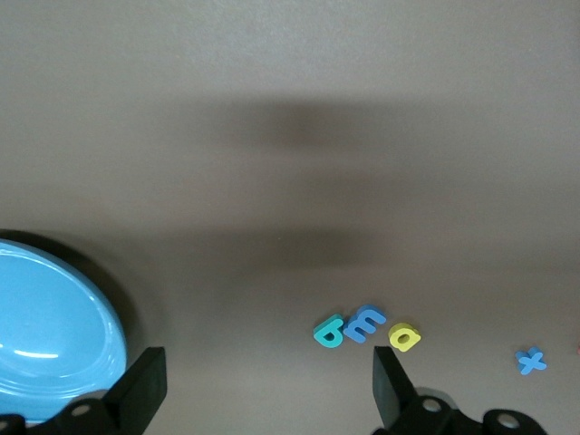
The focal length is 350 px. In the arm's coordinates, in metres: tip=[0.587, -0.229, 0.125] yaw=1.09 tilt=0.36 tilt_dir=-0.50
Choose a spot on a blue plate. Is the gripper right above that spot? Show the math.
Blue plate: at (44, 334)
Going straight down, the gripper lands at: (280, 228)
Gap right in the picture: about -0.220 m
Gap up in the picture: about -0.102 m
Picture right, in the arm's axes = (cos(yaw), sin(yaw)) = (cos(1.09), sin(1.09)) = (0.462, 0.887)
Picture up, in the arm's axes = (-sin(yaw), cos(yaw)) = (-0.887, 0.462)
Move = gap right * picture right + gap up * picture up = -0.220 * (0.462, 0.887) + (-0.102) * (-0.887, 0.462) = (-0.011, -0.242) m
Goal = tip + move = (0.587, -0.229) + (-0.011, -0.242) = (0.576, -0.471) m
Distance to move = sqrt((-0.011)^2 + (-0.242)^2) = 0.242 m
Lined up (within 0.02 m)? 0.242 >= 0.02, so no
